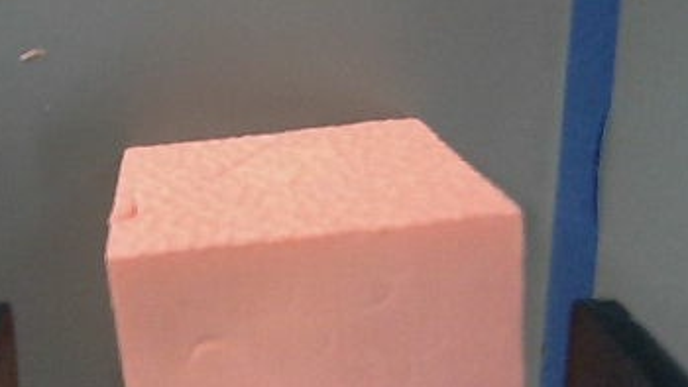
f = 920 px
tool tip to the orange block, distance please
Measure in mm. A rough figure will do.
35 mm
